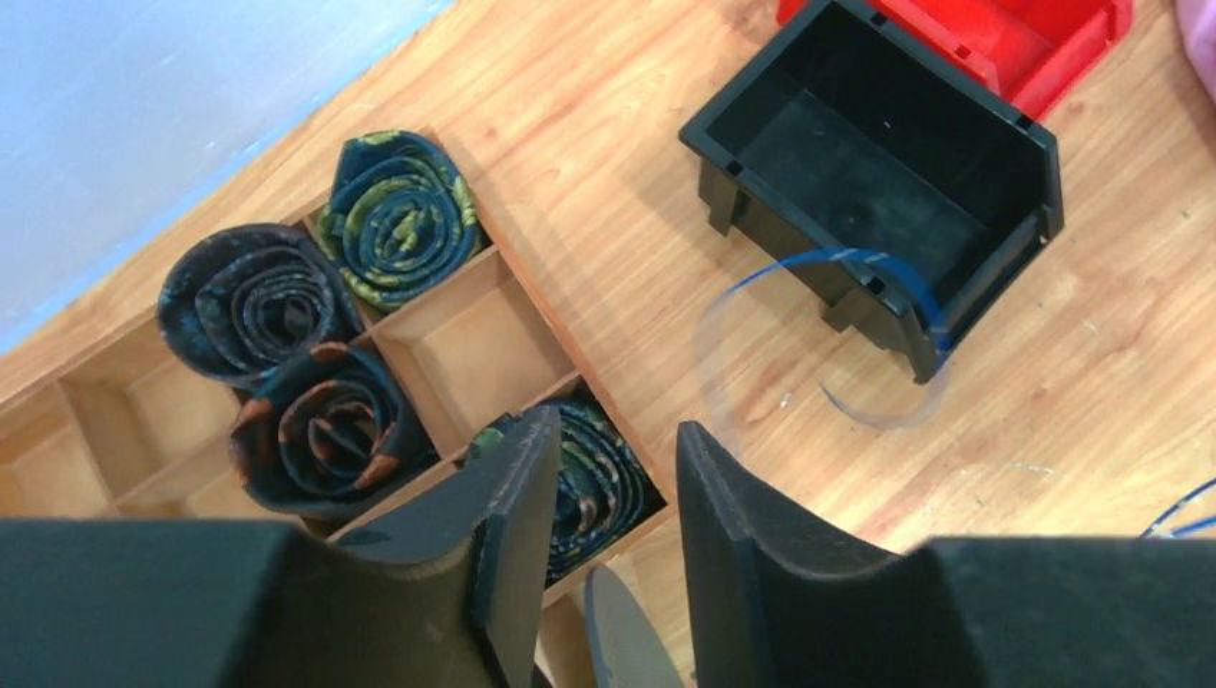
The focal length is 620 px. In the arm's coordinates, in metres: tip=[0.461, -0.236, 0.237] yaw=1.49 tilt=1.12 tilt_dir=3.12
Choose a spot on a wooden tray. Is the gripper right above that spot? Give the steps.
Wooden tray: at (115, 436)
Going straight down, the gripper lands at: (653, 467)
Offset right in the picture ≈ -0.316 m
Offset up in the picture ≈ 0.012 m
Picture right, in the arm's axes = (cos(yaw), sin(yaw)) = (cos(1.49), sin(1.49)) = (0.081, 0.997)
Picture up, in the arm's axes = (-sin(yaw), cos(yaw)) = (-0.997, 0.081)
Move = offset right × picture right + offset up × picture up = -0.316 × (0.081, 0.997) + 0.012 × (-0.997, 0.081) = (-0.038, -0.314) m
Target = tip + move = (0.461, -0.236) + (-0.038, -0.314) = (0.423, -0.550) m
Length of the move = √((-0.038)² + (-0.314)²) = 0.316 m
Lined up (within 0.02 m)? 0.316 ≥ 0.02, so no
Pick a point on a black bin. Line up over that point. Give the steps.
Black bin: at (868, 154)
Going straight down, the gripper lands at: (653, 467)
Offset right in the picture ≈ 0.130 m
Offset up in the picture ≈ 0.195 m
Picture right, in the arm's axes = (cos(yaw), sin(yaw)) = (cos(1.49), sin(1.49)) = (0.081, 0.997)
Picture up, in the arm's axes = (-sin(yaw), cos(yaw)) = (-0.997, 0.081)
Move = offset right × picture right + offset up × picture up = 0.130 × (0.081, 0.997) + 0.195 × (-0.997, 0.081) = (-0.184, 0.145) m
Target = tip + move = (0.461, -0.236) + (-0.184, 0.145) = (0.277, -0.091) m
Length of the move = √((-0.184)² + 0.145²) = 0.234 m
Lined up before moving (within 0.02 m)? 0.234 ≥ 0.02, so no
